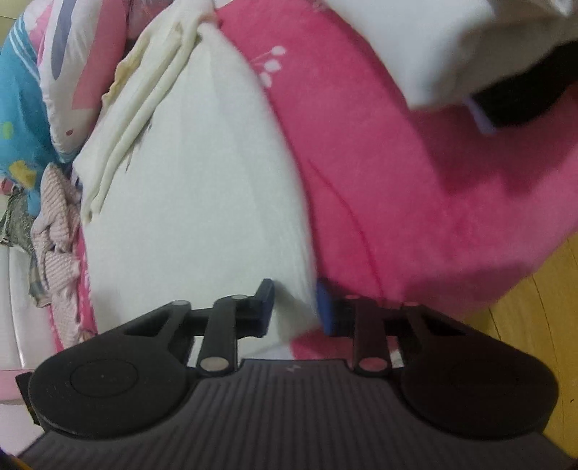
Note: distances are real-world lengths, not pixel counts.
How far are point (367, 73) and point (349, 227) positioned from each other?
9.1cm

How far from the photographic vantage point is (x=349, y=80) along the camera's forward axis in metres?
0.141

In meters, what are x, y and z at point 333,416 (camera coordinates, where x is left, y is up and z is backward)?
(-0.007, -0.036, -0.042)

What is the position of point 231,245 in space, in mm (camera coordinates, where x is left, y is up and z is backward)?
(42, -11, -174)

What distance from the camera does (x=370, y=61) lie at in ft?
0.440

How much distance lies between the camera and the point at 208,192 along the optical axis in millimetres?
199

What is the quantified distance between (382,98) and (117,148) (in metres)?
0.355

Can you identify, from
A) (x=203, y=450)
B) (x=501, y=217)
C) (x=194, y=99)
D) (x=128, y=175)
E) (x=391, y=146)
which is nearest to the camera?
(x=203, y=450)

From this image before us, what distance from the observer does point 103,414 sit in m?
0.034

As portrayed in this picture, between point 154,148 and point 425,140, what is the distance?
0.275 metres

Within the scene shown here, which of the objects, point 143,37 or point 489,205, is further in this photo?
point 143,37

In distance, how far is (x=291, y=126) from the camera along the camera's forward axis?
161mm

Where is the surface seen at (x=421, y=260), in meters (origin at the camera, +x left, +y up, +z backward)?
(-0.058, -0.014, -0.114)

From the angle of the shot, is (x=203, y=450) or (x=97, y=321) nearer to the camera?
(x=203, y=450)

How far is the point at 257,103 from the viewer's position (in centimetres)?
17.4

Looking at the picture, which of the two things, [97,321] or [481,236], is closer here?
[481,236]

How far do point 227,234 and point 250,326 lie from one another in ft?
0.316

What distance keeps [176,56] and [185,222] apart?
22.1 cm

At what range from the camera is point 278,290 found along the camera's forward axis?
0.470ft

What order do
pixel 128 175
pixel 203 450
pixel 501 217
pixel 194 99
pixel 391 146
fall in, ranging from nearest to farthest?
pixel 203 450 → pixel 501 217 → pixel 391 146 → pixel 194 99 → pixel 128 175

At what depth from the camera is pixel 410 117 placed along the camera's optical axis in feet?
0.393

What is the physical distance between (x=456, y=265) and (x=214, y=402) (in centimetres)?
10.8

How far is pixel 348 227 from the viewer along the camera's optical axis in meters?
0.136
